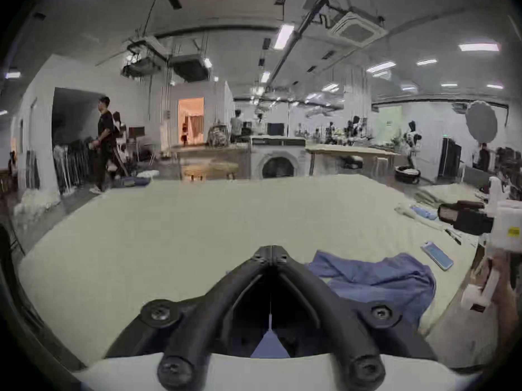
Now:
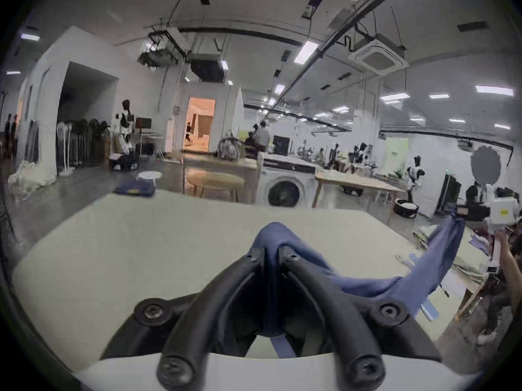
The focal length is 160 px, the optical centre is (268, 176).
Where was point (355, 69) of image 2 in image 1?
[336, 45]
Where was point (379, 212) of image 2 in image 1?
[380, 179]
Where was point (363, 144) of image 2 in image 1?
[356, 117]
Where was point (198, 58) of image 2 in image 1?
[179, 60]
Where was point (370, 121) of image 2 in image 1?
[360, 95]
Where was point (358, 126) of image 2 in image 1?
[349, 101]
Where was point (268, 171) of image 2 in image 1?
[258, 149]
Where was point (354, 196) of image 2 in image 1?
[355, 169]
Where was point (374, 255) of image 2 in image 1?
[371, 209]
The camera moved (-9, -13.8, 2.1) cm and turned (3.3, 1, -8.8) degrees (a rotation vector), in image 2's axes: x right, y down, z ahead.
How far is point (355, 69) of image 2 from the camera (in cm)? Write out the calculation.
Same point in image 1: (336, 45)
Lens distortion: too large to triangulate
Depth ≈ 554.1 cm
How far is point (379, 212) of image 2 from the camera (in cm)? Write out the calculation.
Same point in image 1: (380, 179)
Lens distortion: too large to triangulate
Depth ≈ 314.1 cm
